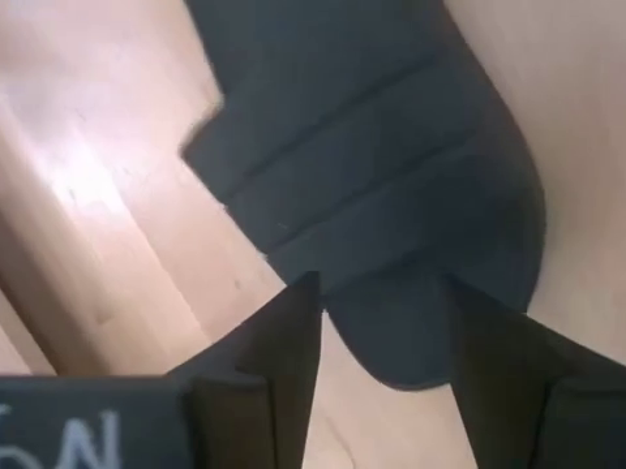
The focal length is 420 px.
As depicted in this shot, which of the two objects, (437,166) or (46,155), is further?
(46,155)

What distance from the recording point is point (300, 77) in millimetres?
140

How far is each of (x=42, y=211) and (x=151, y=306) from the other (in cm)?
11.2

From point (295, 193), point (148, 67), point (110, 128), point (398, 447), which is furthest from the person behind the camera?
point (110, 128)

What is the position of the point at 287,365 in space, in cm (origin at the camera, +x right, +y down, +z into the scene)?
(-0.4, 2.1, 6.9)

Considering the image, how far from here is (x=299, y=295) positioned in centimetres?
9.1

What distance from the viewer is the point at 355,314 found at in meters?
0.145

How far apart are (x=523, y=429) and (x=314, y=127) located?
104 millimetres

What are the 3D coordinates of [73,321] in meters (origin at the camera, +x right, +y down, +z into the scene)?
(-0.172, 0.063, 0.315)

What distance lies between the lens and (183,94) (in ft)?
0.681

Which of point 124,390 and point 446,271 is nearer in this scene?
point 124,390

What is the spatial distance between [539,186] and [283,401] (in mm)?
108

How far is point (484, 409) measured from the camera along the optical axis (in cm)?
7.8

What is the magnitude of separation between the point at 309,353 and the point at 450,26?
0.112 m

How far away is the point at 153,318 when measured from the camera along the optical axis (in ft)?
0.870

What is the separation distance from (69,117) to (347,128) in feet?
0.662

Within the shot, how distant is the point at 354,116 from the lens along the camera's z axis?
13.2 centimetres

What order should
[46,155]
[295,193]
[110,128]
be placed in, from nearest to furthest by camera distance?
[295,193] → [110,128] → [46,155]

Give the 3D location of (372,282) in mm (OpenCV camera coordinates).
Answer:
(20, 16, 139)

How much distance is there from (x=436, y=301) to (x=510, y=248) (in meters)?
0.028

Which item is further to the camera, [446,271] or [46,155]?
[46,155]

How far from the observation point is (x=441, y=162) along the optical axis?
122 mm

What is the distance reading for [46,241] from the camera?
12.08 inches
